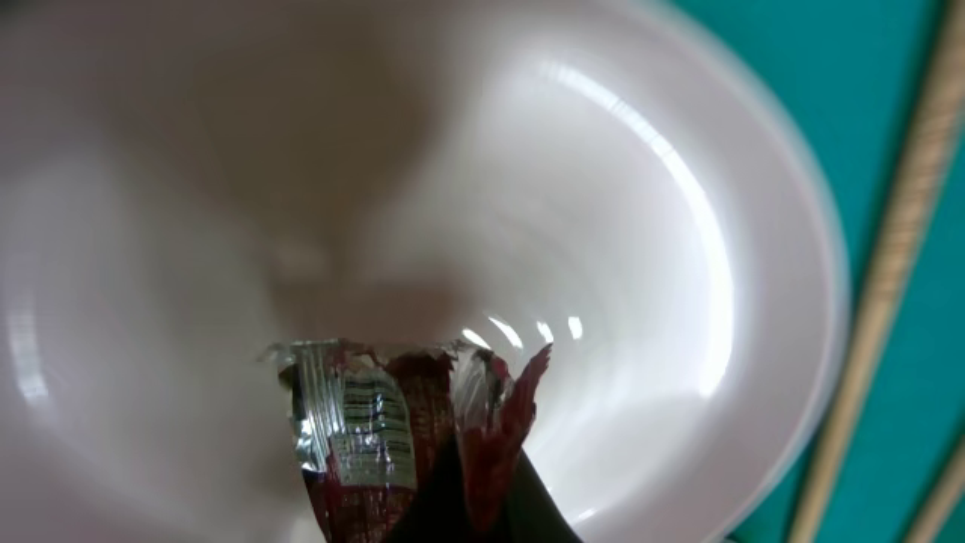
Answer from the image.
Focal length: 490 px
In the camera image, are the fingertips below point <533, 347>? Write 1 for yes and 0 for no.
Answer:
1.
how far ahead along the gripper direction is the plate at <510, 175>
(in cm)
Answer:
~2.1 cm.
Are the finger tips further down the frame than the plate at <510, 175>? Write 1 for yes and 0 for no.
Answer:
1.
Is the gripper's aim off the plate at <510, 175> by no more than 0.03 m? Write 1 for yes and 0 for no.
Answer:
0
